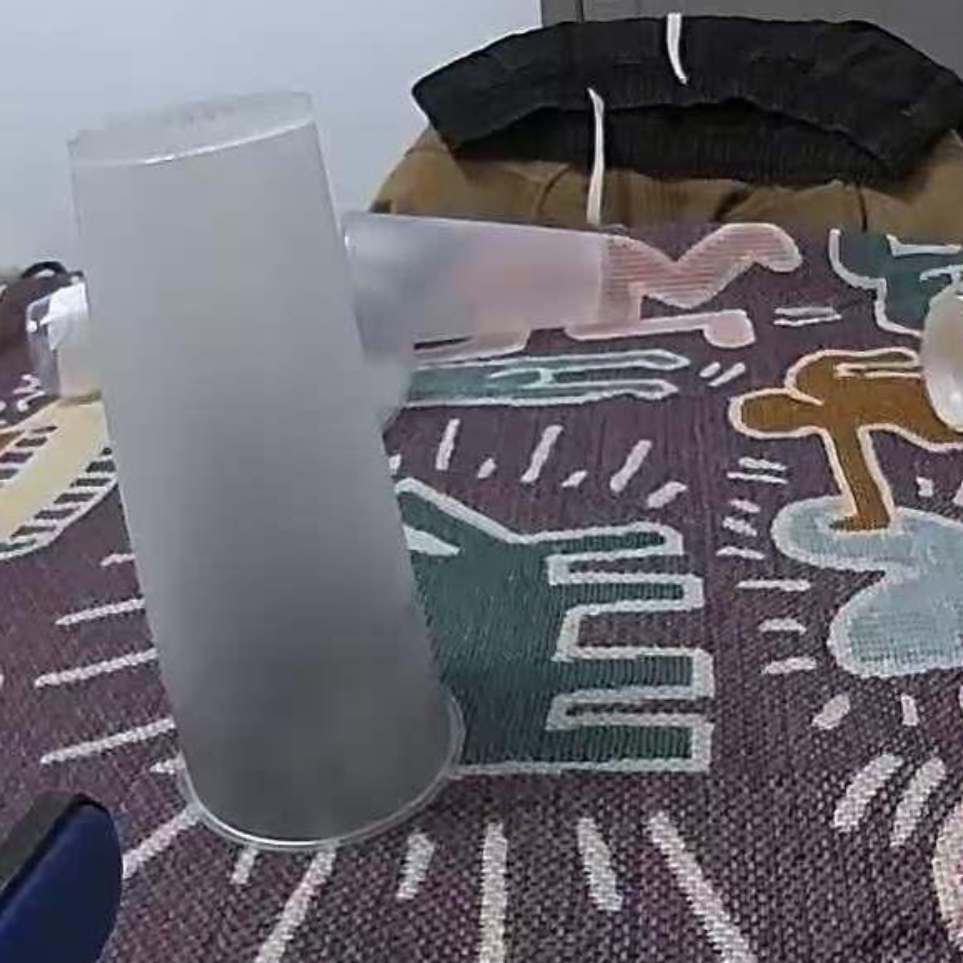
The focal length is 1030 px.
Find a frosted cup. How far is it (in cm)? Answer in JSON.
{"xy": [314, 713], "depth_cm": 25.3}
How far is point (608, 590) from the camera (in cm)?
36.5
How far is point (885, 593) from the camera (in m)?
0.348
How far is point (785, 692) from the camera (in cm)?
30.8
